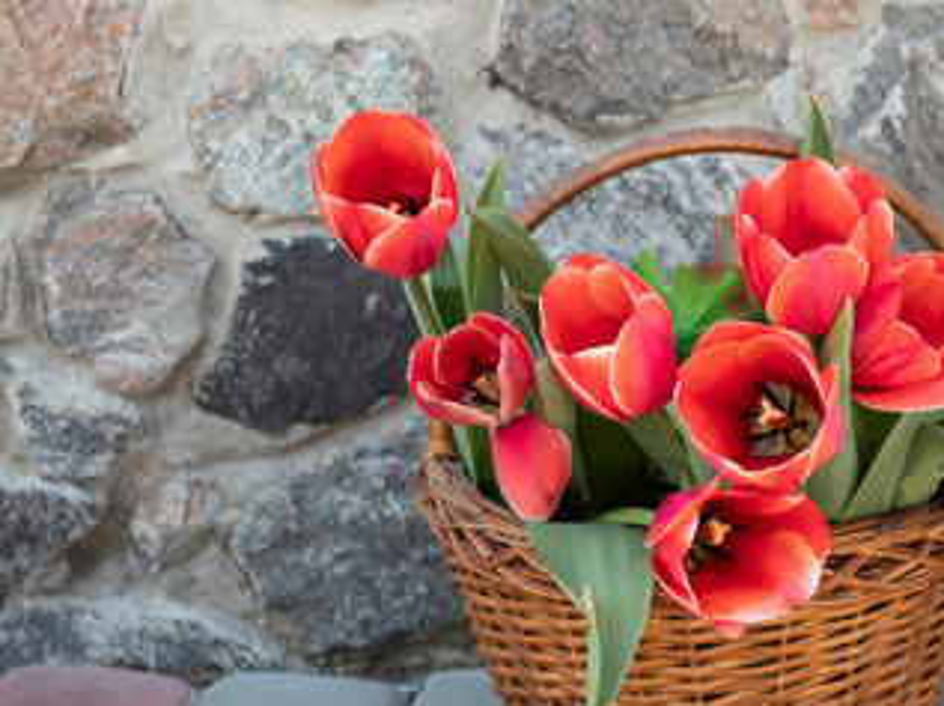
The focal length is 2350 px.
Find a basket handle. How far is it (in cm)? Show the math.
Location: (704, 147)
Edge pixels: (534, 195), (942, 224)
Span in pixels = sqrt((942 - 534)^2 + (224 - 195)^2) = 409 px
Physical span ≈ 18.2 cm
Distance from the camera = focal length * physical span / span in pixels = 2350 * 18.2 / 409 = 104.6 cm
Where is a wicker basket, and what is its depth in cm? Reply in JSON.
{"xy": [710, 692], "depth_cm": 97.7}
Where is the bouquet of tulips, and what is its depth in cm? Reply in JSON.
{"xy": [805, 379], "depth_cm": 87.3}
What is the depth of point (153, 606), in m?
1.26
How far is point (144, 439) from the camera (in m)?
1.23
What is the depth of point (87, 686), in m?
1.21
